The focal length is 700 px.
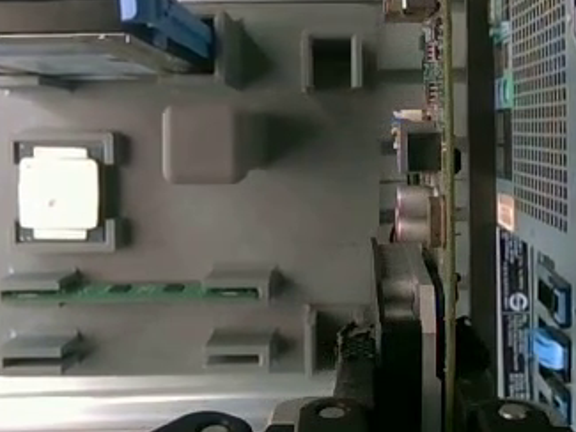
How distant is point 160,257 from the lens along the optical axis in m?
0.407

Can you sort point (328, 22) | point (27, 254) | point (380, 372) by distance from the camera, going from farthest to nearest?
point (27, 254) → point (328, 22) → point (380, 372)

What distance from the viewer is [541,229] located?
0.941 ft

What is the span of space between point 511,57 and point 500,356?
167 mm

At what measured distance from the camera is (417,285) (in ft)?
0.454

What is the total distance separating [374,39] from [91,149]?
6.57 inches

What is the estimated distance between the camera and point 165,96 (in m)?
0.396

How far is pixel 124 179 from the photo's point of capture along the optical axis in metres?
0.403

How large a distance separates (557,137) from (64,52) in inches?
7.70

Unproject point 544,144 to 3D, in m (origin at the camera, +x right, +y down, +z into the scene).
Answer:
(0.105, -0.029, 0.275)

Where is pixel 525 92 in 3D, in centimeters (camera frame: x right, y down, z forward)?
(10.8, -5.6, 30.6)

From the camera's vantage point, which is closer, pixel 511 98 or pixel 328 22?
pixel 511 98

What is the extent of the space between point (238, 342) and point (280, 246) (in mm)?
56

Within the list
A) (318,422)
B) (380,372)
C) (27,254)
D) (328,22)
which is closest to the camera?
(318,422)

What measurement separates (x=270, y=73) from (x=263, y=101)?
16 mm

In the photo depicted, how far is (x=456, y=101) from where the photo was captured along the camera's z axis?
1.277 feet

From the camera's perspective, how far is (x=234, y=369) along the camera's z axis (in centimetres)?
38.7

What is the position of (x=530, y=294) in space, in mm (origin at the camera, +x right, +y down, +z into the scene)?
(134, 44, 377)

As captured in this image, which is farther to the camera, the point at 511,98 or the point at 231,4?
the point at 231,4

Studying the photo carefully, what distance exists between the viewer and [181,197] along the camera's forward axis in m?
0.402

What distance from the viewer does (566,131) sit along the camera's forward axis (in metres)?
0.246

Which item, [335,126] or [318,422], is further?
[335,126]

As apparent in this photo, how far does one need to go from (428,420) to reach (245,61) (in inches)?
11.47
